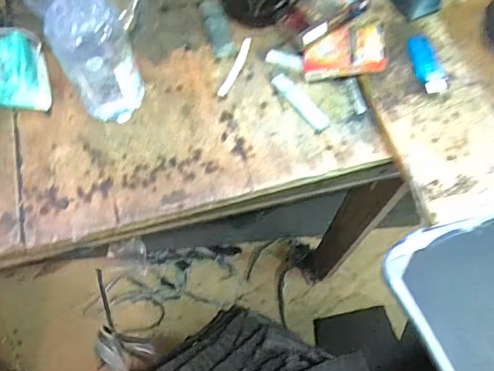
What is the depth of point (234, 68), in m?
0.502
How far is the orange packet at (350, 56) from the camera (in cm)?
48.6
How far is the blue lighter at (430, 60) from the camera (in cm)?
49.4
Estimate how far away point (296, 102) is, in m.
0.484
